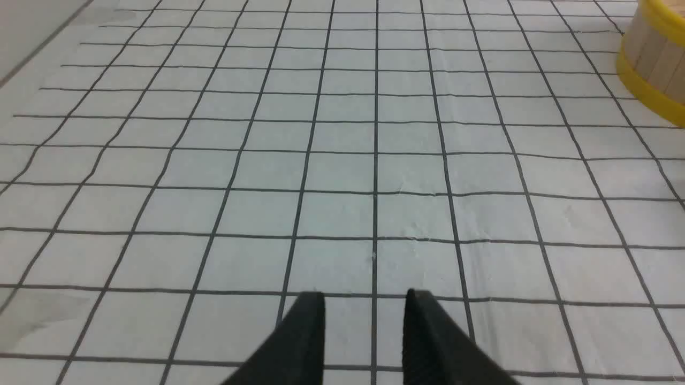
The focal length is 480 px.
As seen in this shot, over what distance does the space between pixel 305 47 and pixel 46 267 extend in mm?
304

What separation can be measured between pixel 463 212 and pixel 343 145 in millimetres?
106

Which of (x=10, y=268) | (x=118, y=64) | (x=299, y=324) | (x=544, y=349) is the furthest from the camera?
(x=118, y=64)

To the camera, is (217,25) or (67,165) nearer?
(67,165)

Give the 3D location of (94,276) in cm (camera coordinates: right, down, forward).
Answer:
(-14.3, 4.5, 27.7)

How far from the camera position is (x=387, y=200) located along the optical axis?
31.9 cm

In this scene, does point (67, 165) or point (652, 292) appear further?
point (67, 165)

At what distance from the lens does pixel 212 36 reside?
498 millimetres

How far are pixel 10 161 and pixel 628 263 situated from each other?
0.418 metres

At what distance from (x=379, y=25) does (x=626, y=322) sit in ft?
1.238

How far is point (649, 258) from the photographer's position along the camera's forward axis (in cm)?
28.0

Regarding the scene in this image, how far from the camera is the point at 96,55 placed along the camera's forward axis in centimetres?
47.2

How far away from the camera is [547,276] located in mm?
272

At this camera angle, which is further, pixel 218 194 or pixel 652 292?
pixel 218 194

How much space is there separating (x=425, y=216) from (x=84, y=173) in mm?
239

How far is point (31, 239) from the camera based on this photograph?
11.73 inches

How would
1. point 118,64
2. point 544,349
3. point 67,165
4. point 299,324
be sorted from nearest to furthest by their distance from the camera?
point 299,324 → point 544,349 → point 67,165 → point 118,64

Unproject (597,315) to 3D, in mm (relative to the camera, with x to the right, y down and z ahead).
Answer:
(131, 61, 253)

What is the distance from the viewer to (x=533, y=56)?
0.456 meters

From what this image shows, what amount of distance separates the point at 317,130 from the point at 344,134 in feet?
0.074

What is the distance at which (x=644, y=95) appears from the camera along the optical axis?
39.2 cm

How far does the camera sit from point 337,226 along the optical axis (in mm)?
302

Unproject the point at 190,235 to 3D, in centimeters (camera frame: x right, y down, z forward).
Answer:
(-9.5, 2.3, 29.9)
